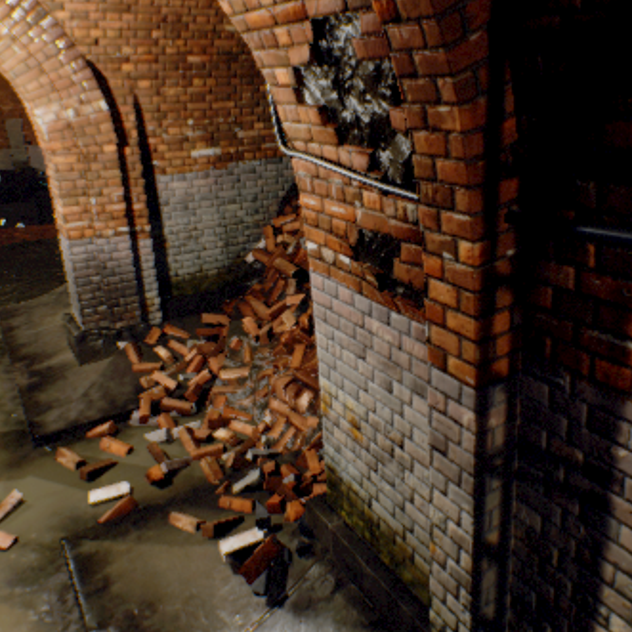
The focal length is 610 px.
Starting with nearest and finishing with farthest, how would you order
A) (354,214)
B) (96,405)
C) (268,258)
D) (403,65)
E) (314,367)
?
(403,65), (354,214), (314,367), (96,405), (268,258)

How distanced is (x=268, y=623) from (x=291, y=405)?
2371 millimetres

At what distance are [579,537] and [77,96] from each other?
6325 mm

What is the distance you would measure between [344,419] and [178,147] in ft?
16.4

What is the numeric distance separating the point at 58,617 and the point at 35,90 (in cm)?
496

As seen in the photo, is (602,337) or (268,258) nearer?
(602,337)

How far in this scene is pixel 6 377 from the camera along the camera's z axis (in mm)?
7769

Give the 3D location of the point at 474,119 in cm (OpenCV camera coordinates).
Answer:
(48, -59, 176)

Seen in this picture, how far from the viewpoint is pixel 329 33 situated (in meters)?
2.44

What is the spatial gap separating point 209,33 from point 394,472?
18.5 ft

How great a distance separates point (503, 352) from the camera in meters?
2.13

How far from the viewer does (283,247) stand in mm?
7269

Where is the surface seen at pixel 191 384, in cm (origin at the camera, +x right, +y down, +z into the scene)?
(-135, 74, 698)

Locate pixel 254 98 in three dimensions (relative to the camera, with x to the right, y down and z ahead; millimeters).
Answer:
(-747, -2759, 7607)

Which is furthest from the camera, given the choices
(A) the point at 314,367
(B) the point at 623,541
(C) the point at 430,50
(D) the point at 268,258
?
(D) the point at 268,258

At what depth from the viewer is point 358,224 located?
287 cm

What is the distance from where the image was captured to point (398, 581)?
3.40 m

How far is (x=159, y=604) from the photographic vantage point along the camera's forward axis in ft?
13.5

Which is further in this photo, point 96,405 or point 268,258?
point 268,258

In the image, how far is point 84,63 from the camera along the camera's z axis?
21.0 ft

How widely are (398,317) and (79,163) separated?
5296 millimetres

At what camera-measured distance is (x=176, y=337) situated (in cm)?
774

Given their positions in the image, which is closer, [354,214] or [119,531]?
[354,214]
